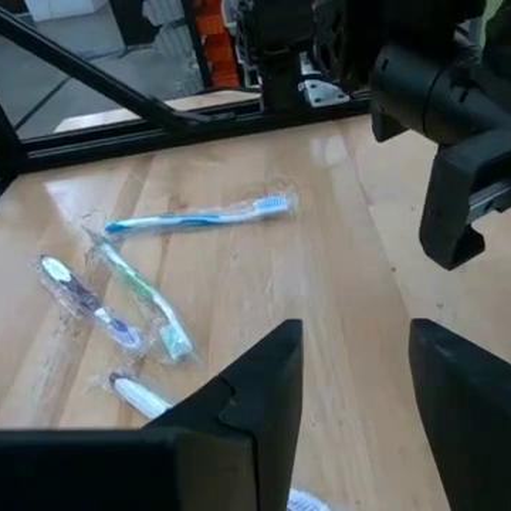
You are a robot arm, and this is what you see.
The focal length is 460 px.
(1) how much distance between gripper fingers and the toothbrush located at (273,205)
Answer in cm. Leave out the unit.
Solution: 33.1
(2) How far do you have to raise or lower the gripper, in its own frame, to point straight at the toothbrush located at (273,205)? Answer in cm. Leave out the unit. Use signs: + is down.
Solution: 5.0
